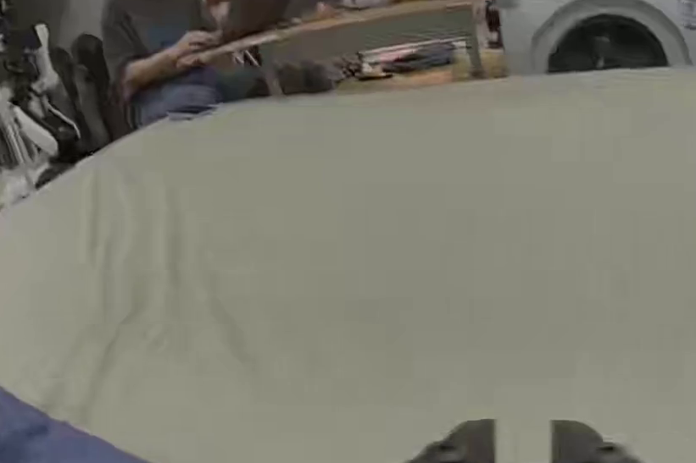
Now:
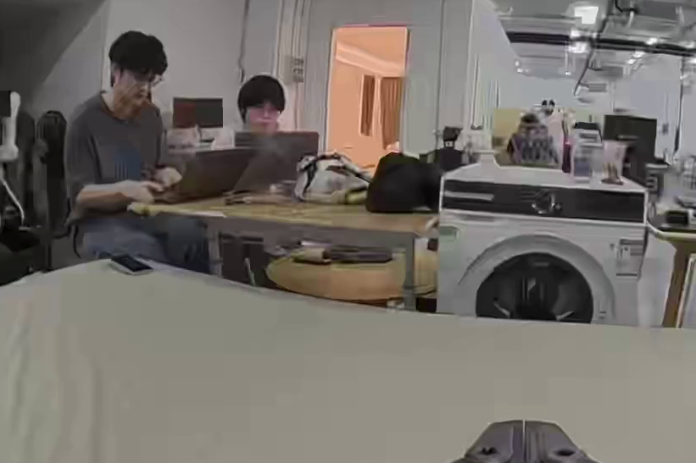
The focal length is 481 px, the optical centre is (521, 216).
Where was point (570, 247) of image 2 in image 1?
[637, 3]
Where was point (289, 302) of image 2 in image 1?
[358, 96]
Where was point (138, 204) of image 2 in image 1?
[187, 57]
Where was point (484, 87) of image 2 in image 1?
out of view
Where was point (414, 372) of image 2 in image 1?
[498, 116]
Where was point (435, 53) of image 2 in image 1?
out of view
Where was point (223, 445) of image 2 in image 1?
[309, 203]
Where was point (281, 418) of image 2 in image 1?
[368, 170]
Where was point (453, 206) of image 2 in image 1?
out of view
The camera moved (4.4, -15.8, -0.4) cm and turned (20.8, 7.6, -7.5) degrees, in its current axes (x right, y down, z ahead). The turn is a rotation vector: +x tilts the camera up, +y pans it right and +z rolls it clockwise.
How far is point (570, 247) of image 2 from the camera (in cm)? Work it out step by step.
In image 1: (637, 3)
Lens distortion: too large to triangulate
Depth by eye ~ 133.8 cm
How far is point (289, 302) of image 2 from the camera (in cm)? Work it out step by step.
In image 1: (358, 96)
Lens distortion: too large to triangulate
Depth by eye ~ 106.2 cm
